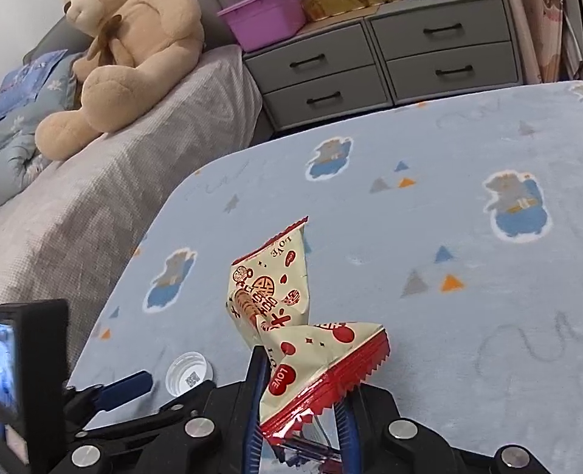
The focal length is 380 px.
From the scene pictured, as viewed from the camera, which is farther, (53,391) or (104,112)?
(104,112)

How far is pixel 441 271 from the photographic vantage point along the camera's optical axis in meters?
0.25

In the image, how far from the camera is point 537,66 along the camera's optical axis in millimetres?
931

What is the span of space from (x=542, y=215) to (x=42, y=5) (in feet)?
8.31

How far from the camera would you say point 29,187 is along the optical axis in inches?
46.00

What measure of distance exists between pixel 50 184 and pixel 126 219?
375mm

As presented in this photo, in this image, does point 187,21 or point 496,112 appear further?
point 187,21

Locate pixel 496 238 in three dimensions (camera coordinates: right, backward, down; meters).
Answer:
(0.154, -0.251, -0.001)

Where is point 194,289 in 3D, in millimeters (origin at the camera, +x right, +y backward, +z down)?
(-96, -357, 51)

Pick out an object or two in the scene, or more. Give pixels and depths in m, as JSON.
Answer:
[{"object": "blanket", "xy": [573, 282], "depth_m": 0.195}]

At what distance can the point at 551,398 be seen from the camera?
154 mm

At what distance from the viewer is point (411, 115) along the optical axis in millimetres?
436

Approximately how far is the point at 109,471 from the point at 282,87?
4.461 feet

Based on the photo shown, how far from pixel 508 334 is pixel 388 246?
4.83 inches

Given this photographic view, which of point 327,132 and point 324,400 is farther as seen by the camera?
point 327,132

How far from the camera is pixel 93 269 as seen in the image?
26.50 inches

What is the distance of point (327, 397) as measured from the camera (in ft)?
0.29

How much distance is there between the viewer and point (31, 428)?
121 millimetres
